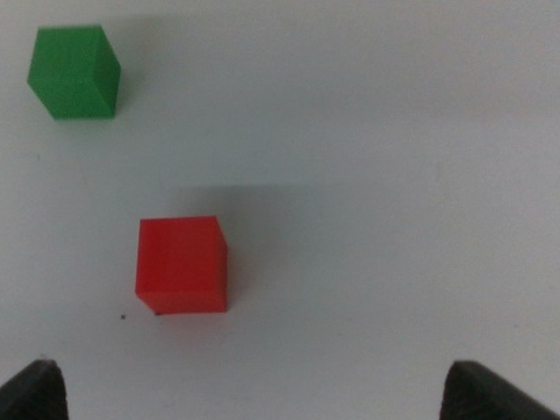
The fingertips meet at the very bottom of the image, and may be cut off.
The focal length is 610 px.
(1) displacement to the green cube @ (75, 74), fingertip origin, gripper axes
Use inches.
Solution: Left by 4.3 in; up by 1.3 in; forward by 13.9 in.
(2) Can you tell me the distance from the gripper's fingers to the red cube @ (182, 264)? Use inches.
Solution: 9.9 in.
